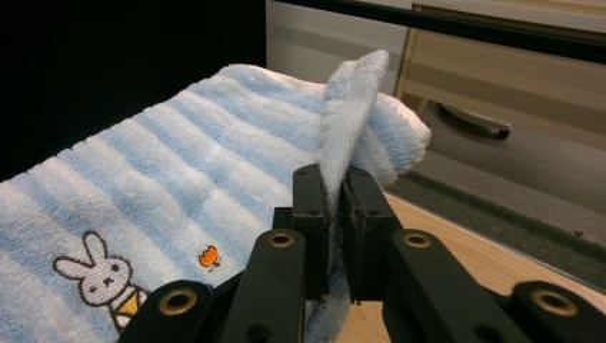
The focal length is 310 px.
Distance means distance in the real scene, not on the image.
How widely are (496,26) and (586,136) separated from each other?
23.78 inches

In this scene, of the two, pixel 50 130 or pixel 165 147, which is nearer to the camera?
pixel 165 147

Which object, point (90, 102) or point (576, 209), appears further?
point (576, 209)

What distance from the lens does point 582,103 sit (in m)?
1.010

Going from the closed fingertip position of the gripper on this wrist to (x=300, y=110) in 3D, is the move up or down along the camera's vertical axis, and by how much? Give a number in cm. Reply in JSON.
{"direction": "up", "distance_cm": 3.9}

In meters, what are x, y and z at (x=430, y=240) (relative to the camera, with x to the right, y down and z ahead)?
(0.028, 0.015, 0.068)

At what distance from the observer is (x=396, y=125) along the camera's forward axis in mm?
127

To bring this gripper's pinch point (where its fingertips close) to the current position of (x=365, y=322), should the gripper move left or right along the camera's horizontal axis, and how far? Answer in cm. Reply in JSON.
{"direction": "right", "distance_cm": 5.6}

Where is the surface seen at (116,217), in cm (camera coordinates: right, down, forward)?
(-7.0, 1.8, 11.7)

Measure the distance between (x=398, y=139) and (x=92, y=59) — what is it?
123.6 centimetres

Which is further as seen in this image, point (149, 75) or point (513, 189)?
point (513, 189)

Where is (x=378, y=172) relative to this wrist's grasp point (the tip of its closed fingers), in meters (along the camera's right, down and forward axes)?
(0.022, -0.006, 0.015)

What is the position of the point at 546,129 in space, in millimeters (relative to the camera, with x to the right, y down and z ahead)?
(873, -149, 1101)

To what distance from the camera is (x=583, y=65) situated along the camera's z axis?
963 mm

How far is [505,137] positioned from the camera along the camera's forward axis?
64.54 inches

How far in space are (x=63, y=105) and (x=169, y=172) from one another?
1214 millimetres

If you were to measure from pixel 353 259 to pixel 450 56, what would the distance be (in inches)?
50.78

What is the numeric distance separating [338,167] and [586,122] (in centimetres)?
132.1

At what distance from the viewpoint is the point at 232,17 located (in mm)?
1228

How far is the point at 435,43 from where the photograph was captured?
1.172 m

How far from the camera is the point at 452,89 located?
1.219 meters

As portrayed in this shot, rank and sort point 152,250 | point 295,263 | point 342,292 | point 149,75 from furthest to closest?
point 149,75, point 152,250, point 342,292, point 295,263

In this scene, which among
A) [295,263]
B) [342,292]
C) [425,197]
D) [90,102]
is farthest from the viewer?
[425,197]

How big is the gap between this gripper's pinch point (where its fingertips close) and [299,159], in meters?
0.036

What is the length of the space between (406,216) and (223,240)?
36.5cm

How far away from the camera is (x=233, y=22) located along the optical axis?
4.067 ft

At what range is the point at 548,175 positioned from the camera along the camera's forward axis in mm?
1422
